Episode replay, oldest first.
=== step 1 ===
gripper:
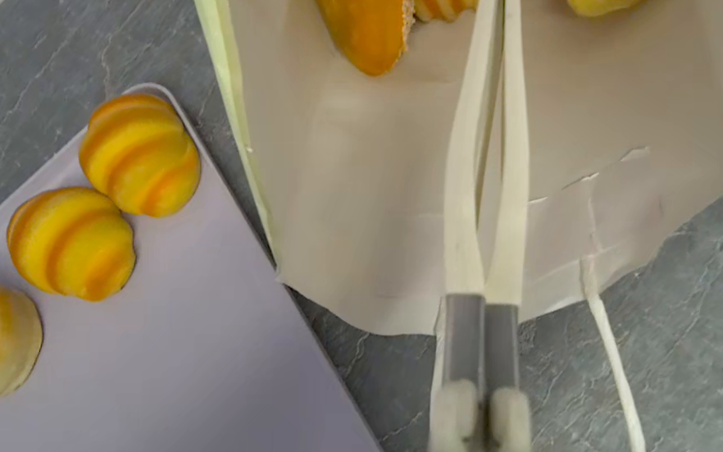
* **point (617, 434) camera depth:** 26.6 cm.
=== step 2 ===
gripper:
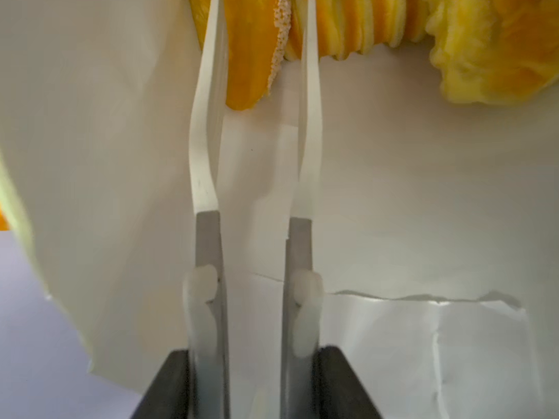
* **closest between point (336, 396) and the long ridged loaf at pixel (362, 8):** Point (336, 396).
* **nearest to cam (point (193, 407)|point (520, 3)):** Point (193, 407).
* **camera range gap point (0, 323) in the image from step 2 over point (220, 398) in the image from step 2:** 19.9 cm.
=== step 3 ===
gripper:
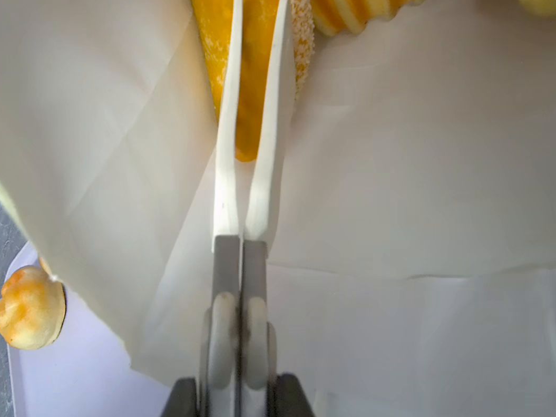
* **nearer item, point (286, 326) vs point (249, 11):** Point (249, 11).
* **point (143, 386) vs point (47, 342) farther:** Point (47, 342).
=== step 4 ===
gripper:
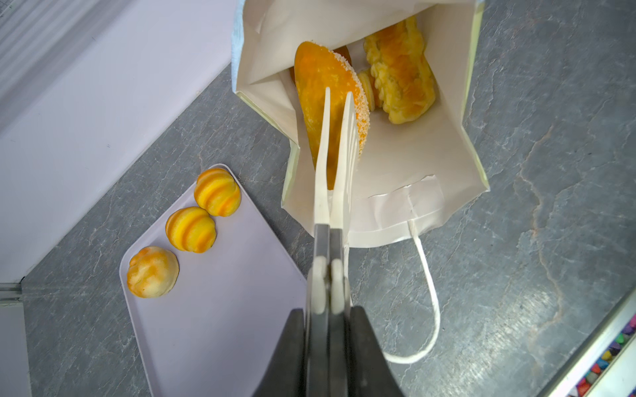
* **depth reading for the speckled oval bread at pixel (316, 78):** 16.2 cm.
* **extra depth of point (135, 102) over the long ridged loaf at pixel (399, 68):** 21.2 cm.
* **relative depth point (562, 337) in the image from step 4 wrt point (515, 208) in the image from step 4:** -4.5 cm.
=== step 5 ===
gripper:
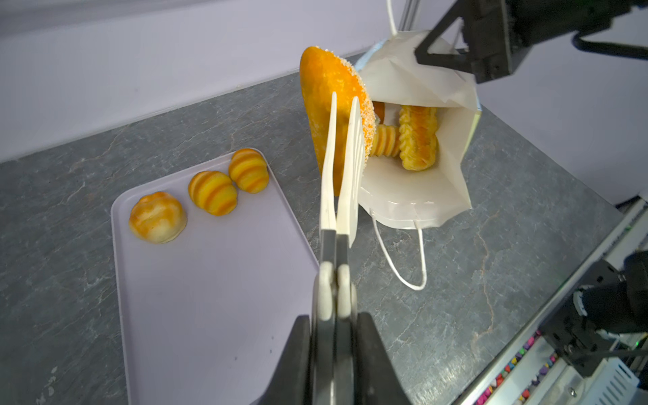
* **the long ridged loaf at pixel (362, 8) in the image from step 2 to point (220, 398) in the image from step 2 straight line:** 19.6 cm.
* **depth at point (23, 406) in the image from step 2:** 26.7 cm.
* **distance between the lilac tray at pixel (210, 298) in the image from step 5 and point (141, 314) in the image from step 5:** 9.2 cm.
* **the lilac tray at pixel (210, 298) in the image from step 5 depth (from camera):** 33.7 cm.
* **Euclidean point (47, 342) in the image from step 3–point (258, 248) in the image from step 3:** 34.4 cm.
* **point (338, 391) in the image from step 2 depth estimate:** 8.2 cm.
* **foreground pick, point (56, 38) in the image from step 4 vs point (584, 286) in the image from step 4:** Point (584, 286) in the image from step 4.
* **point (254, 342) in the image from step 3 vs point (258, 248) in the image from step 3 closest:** Point (254, 342) in the image from step 3.
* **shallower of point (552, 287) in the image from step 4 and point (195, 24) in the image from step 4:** Point (552, 287) in the image from step 4.
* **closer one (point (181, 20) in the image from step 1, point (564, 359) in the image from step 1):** Point (564, 359) in the image from step 1.
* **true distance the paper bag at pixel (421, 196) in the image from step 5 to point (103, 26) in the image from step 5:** 62.3 cm.
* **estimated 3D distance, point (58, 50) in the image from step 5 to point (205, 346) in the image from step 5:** 53.9 cm.
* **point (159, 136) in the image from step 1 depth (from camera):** 40.2 cm.
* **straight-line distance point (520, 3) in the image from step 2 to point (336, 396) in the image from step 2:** 16.3 cm.
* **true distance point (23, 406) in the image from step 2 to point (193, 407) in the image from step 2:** 27.4 cm.
